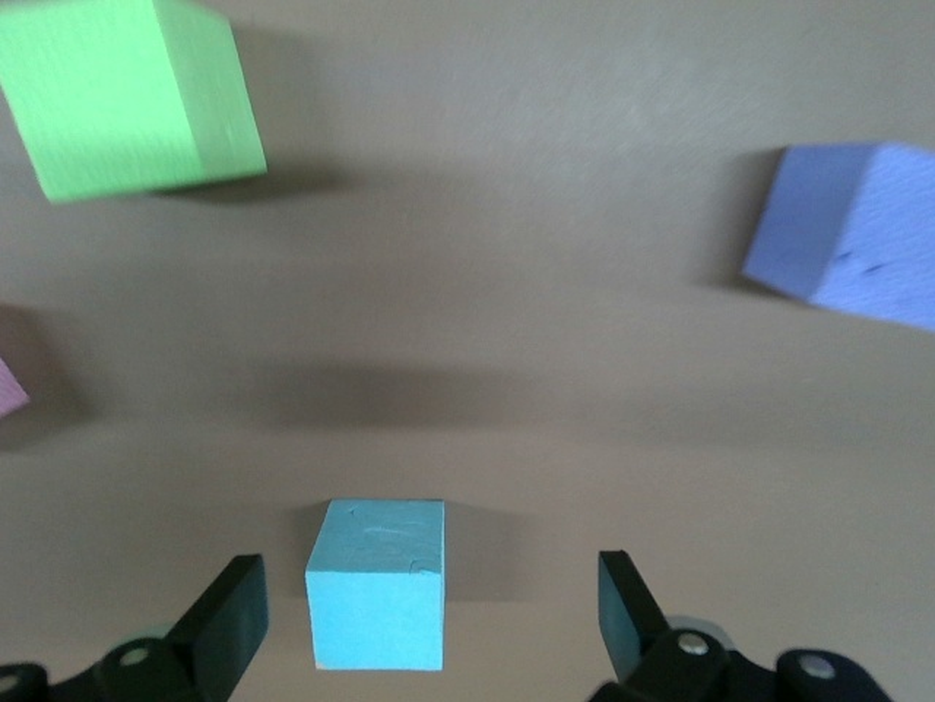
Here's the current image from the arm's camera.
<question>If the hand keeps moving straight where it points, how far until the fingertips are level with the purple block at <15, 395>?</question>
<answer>About 12.2 centimetres along the axis.</answer>
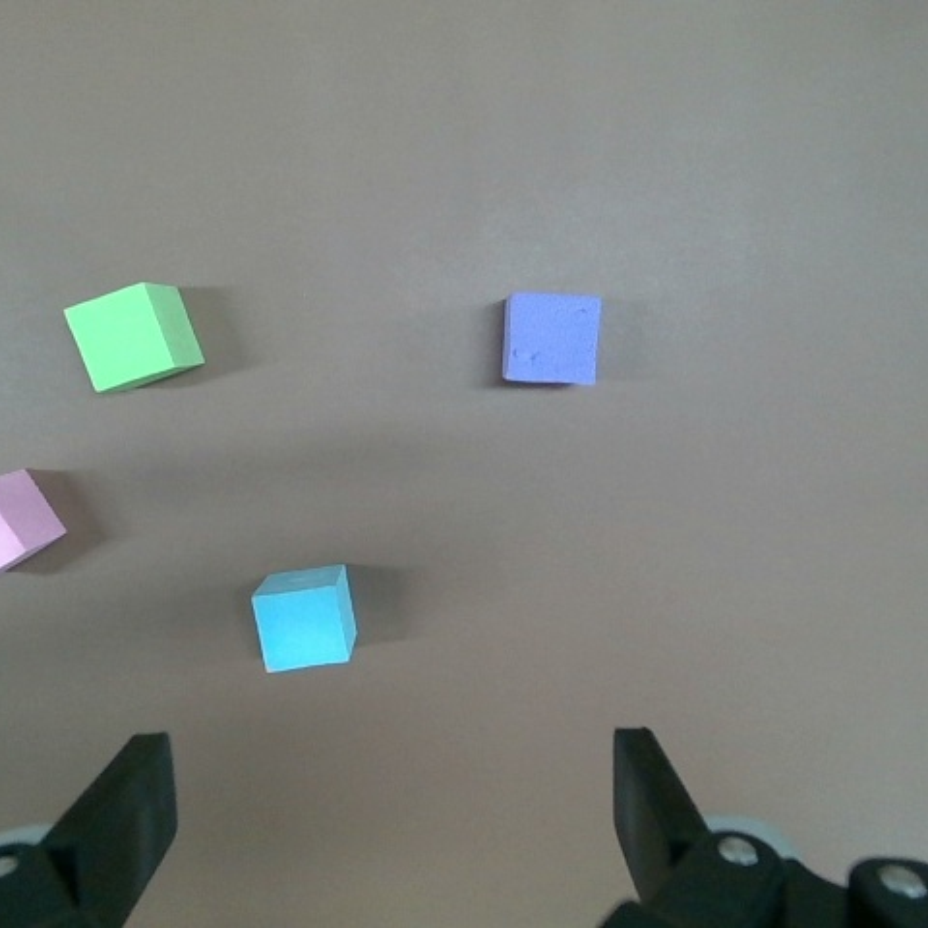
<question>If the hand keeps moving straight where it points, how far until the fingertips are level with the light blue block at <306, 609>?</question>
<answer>About 36.0 centimetres along the axis.</answer>
